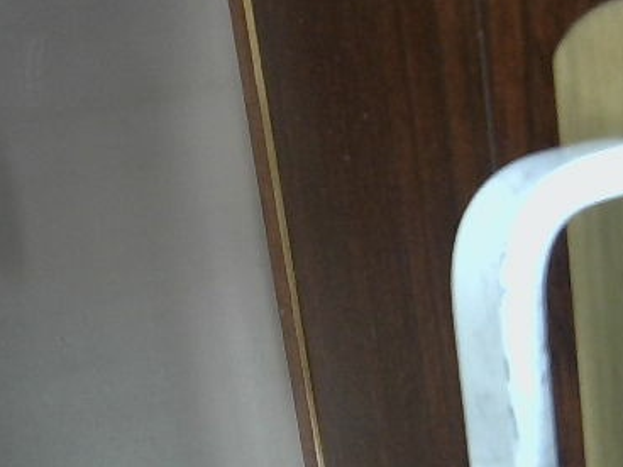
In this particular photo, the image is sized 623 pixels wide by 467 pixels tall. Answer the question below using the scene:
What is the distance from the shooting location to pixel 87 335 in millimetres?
241

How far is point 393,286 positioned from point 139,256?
0.087 m

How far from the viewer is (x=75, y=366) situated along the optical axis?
0.240 metres

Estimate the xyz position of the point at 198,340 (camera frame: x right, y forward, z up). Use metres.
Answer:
(-0.038, 0.260, -0.036)

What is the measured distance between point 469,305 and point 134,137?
0.155m

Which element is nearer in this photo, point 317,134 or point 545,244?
point 545,244

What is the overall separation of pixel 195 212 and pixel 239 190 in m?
0.017

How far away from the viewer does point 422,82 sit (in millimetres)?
179

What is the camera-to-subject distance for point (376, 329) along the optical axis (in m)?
0.220

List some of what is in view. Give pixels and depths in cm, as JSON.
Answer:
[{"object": "pale bent handle", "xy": [510, 386], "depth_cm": 11.5}]

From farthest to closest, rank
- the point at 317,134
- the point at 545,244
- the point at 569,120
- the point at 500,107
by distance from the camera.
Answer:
the point at 317,134 → the point at 500,107 → the point at 569,120 → the point at 545,244

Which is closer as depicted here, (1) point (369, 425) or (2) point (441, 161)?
(2) point (441, 161)

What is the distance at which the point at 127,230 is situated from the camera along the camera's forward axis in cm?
24.6

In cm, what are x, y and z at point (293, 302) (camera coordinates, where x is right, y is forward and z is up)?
(-0.6, 26.2, -2.3)

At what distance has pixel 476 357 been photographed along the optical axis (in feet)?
0.391

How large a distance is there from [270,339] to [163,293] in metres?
0.043

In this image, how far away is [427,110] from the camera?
179 mm

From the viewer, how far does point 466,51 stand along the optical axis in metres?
0.164
